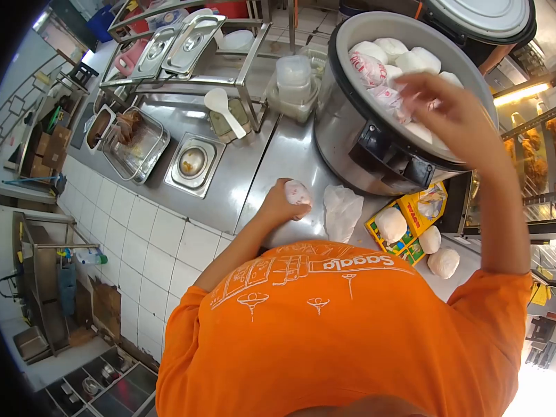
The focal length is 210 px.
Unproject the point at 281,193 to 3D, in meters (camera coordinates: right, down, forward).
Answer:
(0.008, -0.034, 0.490)

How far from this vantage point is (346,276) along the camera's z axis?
198 mm

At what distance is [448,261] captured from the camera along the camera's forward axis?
0.44m

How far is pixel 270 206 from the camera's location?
466mm

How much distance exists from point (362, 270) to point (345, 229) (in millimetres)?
335

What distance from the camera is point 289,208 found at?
47.9 cm

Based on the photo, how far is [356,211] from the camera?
1.712ft

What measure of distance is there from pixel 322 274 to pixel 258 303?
71mm

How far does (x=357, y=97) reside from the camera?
0.25m

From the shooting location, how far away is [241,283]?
0.21 m

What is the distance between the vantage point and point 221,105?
51.8cm

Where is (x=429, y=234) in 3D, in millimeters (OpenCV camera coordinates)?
(413, 73, 474)

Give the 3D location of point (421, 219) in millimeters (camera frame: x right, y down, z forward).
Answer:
(391, 33, 489)

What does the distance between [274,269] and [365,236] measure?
40.9cm

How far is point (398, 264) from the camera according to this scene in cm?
19.8
